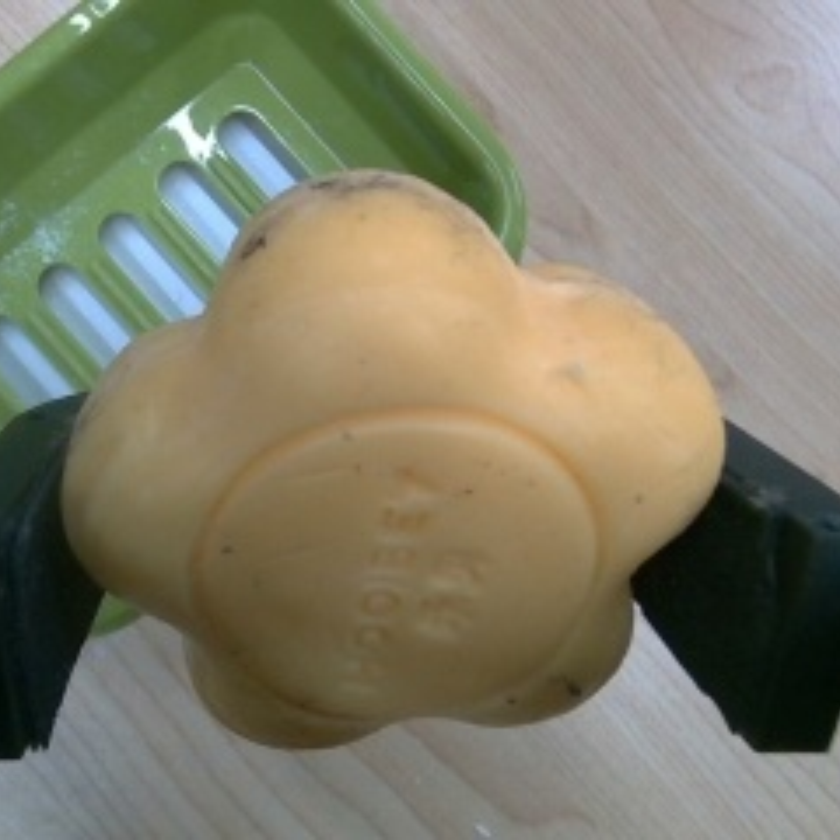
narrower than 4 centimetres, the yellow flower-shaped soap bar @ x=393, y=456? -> no
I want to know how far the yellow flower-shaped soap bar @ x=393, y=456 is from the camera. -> 63 millimetres
